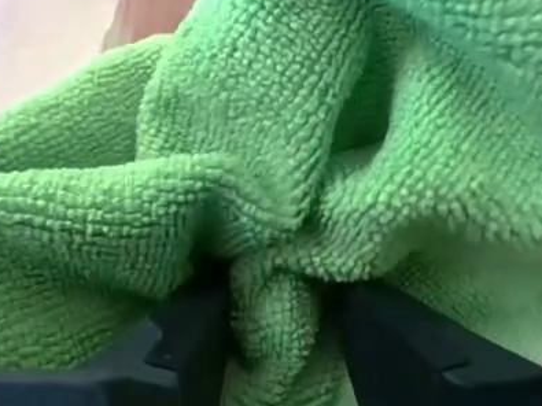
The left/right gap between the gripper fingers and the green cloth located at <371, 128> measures 1.7 centimeters to the right.
